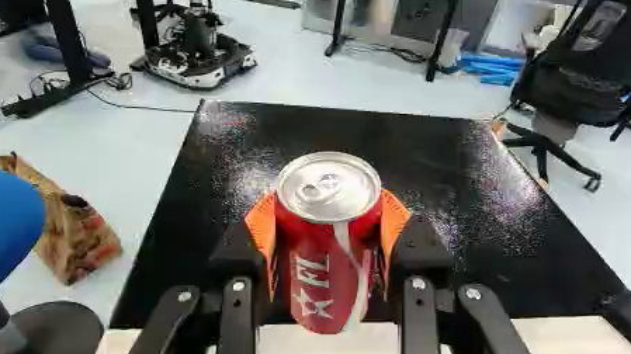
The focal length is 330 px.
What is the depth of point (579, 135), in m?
2.347
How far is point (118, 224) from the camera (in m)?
1.216
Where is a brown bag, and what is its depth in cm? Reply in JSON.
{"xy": [68, 226], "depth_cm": 91.9}
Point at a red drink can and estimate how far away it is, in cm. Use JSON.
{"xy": [328, 281], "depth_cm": 18.4}
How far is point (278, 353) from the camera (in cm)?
23.6
